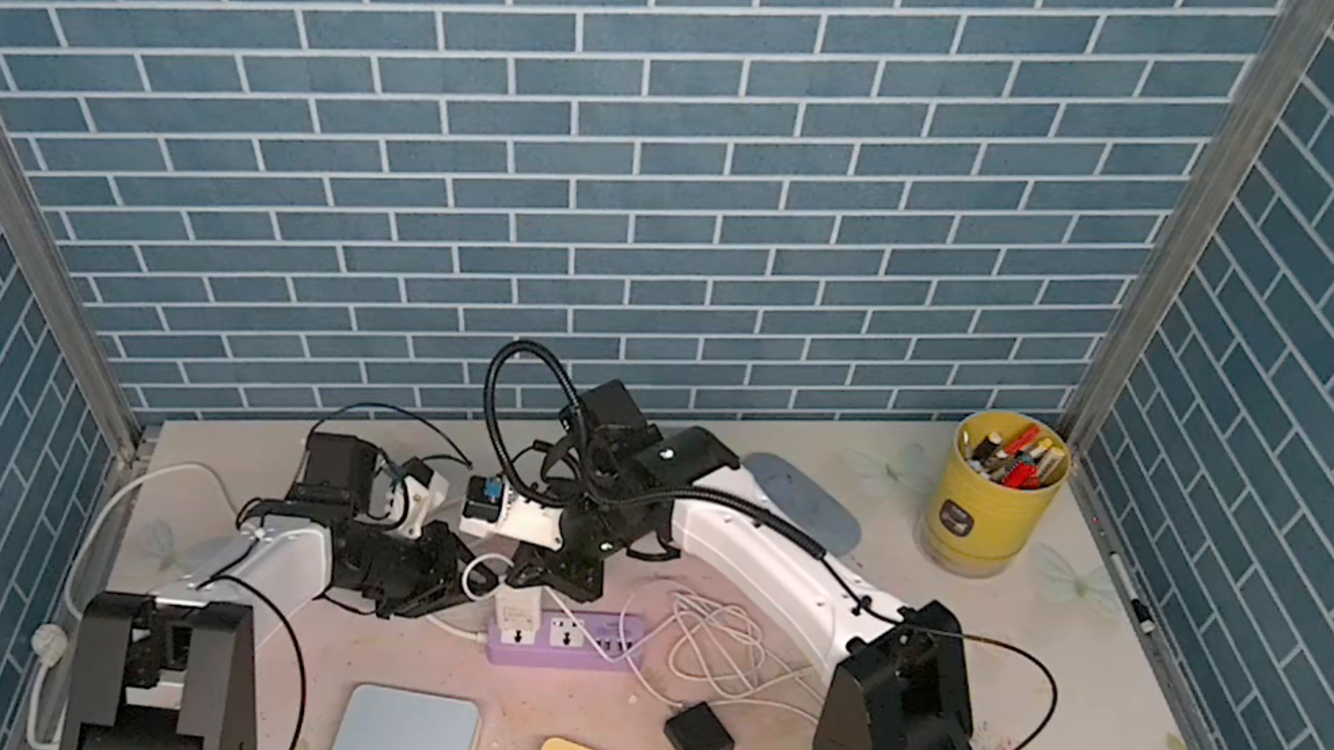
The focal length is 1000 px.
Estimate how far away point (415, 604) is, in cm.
90.7
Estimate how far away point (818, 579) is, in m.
0.67
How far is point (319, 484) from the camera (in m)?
0.84
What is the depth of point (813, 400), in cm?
124.4
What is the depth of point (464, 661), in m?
1.03
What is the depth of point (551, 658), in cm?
100.9
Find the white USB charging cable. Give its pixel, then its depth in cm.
(681, 643), 101.7 cm
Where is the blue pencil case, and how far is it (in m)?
(829, 526), 1.131 m
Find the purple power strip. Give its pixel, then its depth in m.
(567, 639), 1.008 m
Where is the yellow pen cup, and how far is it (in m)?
(995, 492), 1.005 m
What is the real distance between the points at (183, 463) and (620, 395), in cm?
62.3
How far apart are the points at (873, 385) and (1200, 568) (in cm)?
40.1
